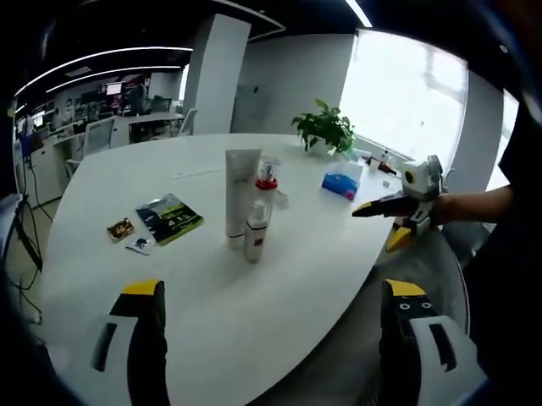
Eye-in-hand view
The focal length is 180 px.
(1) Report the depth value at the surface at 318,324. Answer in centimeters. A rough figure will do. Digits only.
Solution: 22
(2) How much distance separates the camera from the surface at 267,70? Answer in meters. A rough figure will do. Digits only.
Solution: 2.81
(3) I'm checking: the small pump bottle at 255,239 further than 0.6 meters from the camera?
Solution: Nope.
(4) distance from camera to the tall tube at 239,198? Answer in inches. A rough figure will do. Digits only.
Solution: 11
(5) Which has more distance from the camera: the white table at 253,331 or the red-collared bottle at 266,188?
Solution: red-collared bottle
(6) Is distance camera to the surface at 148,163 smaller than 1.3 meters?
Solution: Yep.
